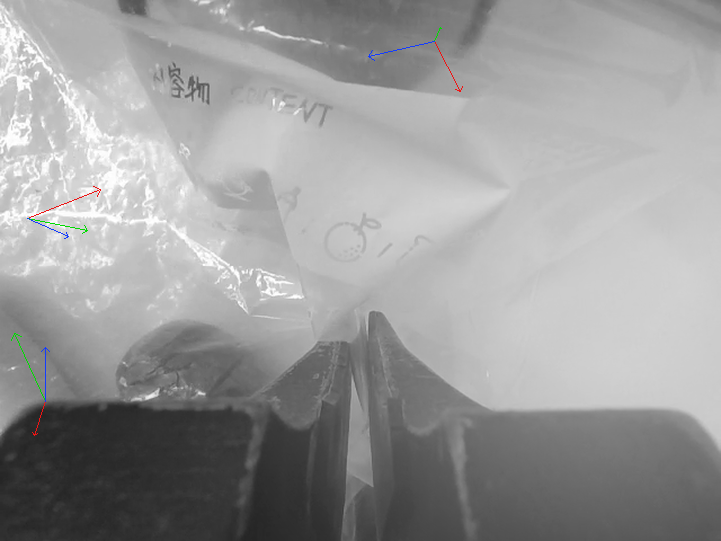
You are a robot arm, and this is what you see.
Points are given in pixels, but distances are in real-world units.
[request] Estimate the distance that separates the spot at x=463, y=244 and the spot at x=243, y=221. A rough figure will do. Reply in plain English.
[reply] roughly 3 in
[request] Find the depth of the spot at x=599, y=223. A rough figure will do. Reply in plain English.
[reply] About 7 in.
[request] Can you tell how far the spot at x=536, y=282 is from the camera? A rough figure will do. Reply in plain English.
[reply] The spot at x=536, y=282 sits about 7 in away.
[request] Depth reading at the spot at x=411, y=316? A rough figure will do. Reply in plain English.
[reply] Roughly 7 in.
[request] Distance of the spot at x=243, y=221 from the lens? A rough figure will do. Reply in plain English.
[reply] That's 7 in.
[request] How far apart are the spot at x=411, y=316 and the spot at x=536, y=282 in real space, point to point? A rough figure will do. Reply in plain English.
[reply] roughly 2 in
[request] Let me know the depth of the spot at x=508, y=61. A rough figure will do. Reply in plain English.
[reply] It's 7 in away.
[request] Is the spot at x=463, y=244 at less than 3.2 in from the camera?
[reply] No.
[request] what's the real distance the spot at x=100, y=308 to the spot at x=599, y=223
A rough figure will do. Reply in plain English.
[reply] Looks like 8 in.
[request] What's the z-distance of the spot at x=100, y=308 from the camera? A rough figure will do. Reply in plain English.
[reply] 7 in, roughly.
